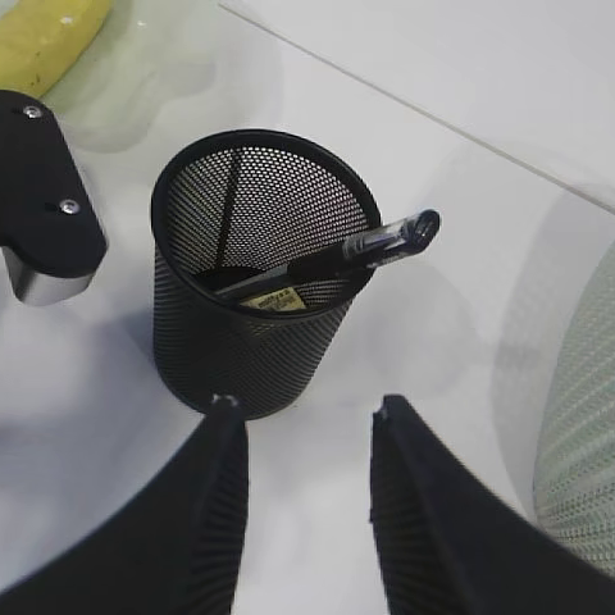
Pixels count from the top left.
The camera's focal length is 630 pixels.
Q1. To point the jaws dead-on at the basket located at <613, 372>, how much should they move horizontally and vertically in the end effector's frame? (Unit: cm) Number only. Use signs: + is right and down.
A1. (11.9, 5.8)

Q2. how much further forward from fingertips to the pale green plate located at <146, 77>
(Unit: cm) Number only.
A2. 30.4

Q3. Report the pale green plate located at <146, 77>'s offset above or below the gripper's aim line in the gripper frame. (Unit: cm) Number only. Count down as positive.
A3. -2.8

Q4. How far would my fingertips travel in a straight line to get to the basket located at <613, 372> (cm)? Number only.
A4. 16.8

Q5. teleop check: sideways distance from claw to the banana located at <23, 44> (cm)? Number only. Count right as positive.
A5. -14.2

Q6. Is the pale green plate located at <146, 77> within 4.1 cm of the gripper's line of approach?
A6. No

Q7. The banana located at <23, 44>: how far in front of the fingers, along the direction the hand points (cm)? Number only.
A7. 25.5

